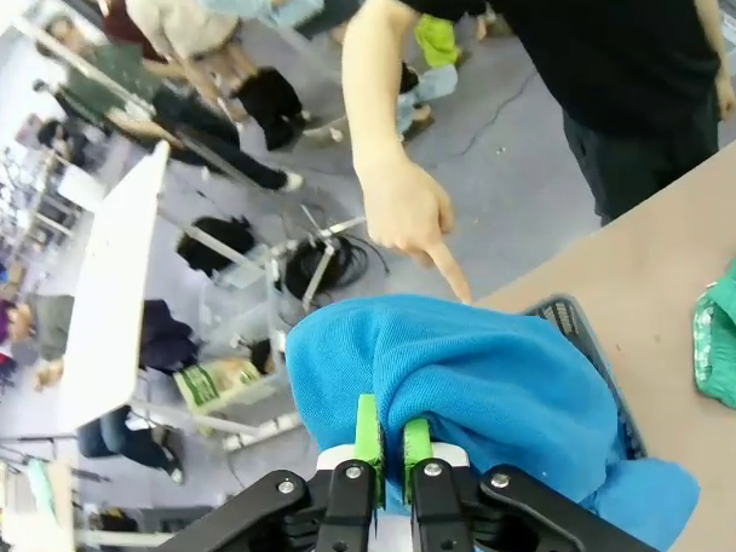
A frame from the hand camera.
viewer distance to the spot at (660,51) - 0.49m
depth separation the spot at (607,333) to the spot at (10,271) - 4.05m
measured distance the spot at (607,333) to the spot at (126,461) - 2.99m
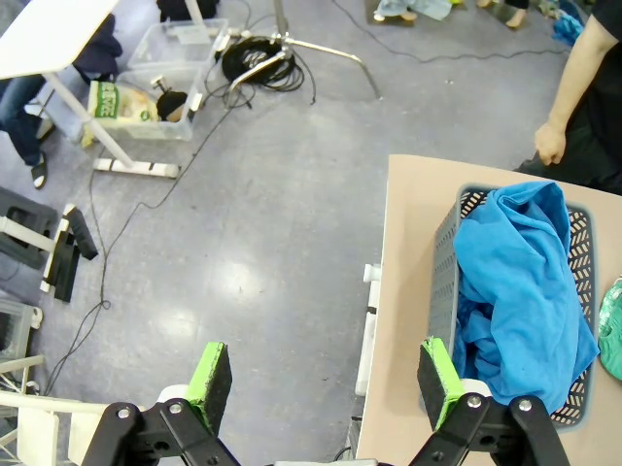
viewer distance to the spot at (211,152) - 1.56m
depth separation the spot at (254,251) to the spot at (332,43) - 0.32m
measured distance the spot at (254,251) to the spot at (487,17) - 2.09m
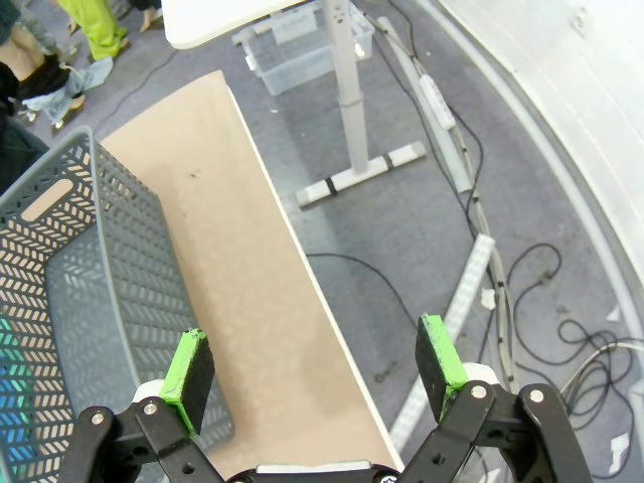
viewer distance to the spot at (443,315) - 1.14m
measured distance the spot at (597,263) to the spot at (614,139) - 0.46m
